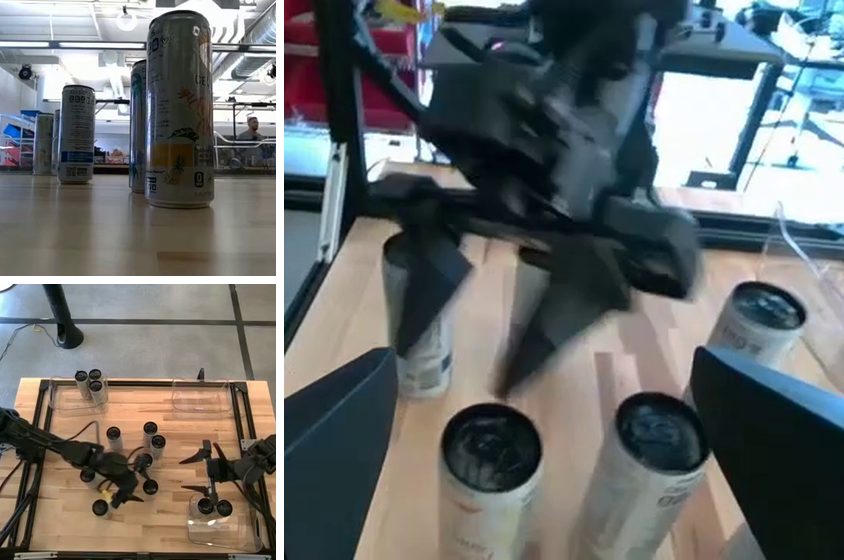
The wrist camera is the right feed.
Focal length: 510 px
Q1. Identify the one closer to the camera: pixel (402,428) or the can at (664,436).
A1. can at (664,436)

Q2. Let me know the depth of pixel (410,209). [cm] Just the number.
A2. 27.2

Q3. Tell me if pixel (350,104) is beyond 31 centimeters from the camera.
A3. Yes.

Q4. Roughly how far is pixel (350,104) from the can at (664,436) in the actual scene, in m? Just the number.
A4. 0.527

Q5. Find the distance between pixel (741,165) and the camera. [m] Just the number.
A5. 2.747

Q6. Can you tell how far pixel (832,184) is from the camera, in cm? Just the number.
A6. 308.4

